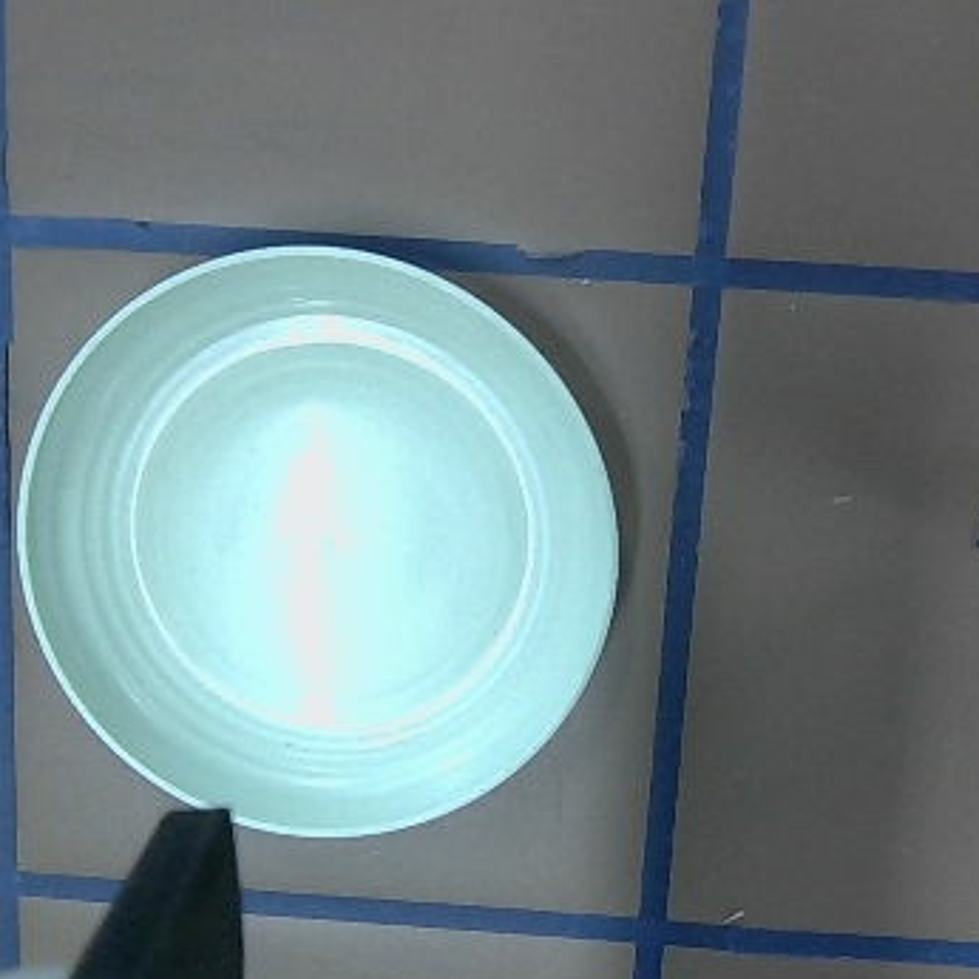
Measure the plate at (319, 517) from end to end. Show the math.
Real size ≈ 19.9 cm
Edges: (102, 328), (530, 755)
Size in the image = √((530 - 102)² + (755 - 328)²) = 605 px
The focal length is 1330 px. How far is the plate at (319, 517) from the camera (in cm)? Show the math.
Distance from the camera = focal length × real size / size in the image = 1330 × 19.9 / 605 = 43.7 cm
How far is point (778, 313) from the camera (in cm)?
44.1
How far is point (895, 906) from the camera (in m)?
0.479
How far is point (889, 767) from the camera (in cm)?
46.9
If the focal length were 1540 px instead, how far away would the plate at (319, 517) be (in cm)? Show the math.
Distance from the camera = focal length × real size / size in the image = 1540 × 19.9 / 605 = 50.7 cm
